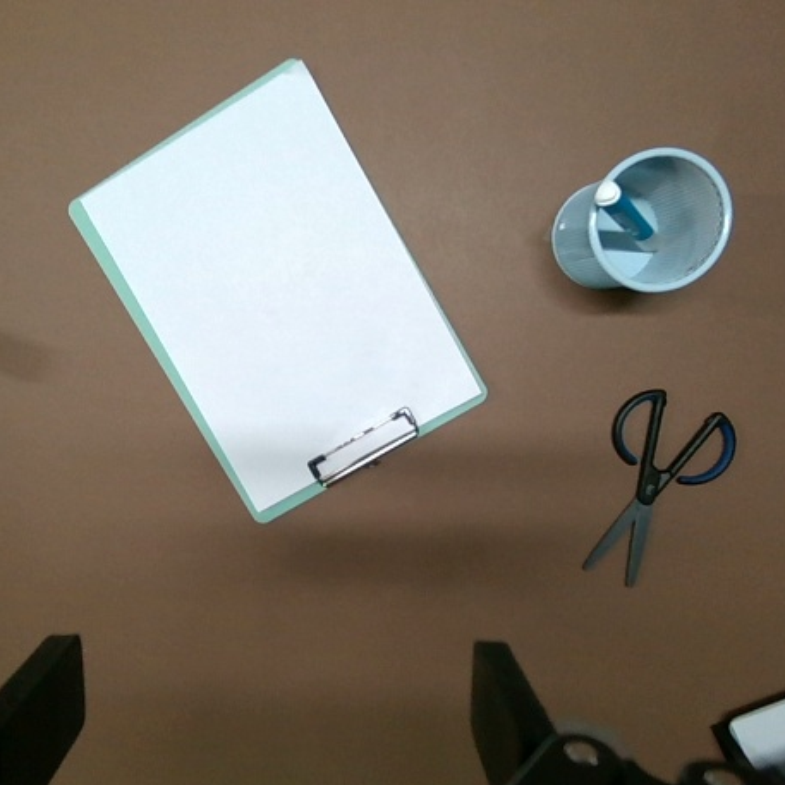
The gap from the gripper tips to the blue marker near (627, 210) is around 39cm.
